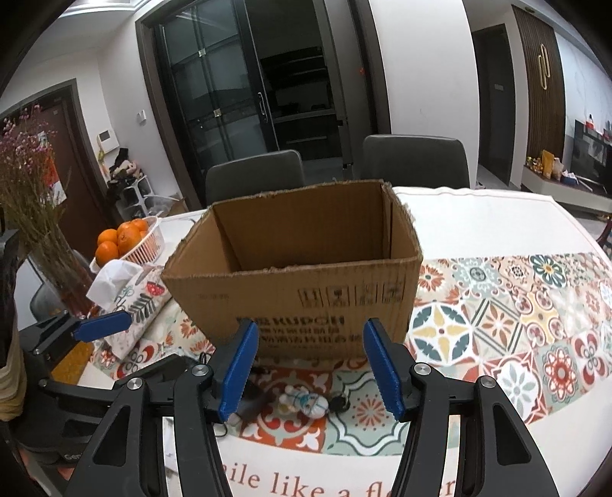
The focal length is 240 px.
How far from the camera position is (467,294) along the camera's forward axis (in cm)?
28.6

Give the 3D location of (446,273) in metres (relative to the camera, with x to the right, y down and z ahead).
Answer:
(0.214, 0.015, 0.326)

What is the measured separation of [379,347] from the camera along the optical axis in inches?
3.74

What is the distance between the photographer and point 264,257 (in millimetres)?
350

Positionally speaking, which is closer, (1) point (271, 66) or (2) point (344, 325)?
(2) point (344, 325)

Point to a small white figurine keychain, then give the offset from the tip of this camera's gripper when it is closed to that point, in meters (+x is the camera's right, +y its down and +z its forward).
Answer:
(304, 403), offset (-0.006, 0.101, 0.073)

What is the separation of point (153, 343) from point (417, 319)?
40.9cm

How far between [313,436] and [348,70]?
1.683m

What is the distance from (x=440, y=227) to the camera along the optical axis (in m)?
0.419

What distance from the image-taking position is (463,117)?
0.972m

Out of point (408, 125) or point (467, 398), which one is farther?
point (408, 125)

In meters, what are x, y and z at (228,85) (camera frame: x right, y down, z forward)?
(-0.528, -1.166, 1.152)

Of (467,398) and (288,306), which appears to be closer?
(467,398)

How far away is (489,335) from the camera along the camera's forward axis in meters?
0.230

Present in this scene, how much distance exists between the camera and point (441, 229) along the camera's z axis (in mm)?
413

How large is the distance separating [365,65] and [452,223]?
1234 millimetres

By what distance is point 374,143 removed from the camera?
68.9 centimetres

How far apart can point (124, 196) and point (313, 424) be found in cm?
208.7
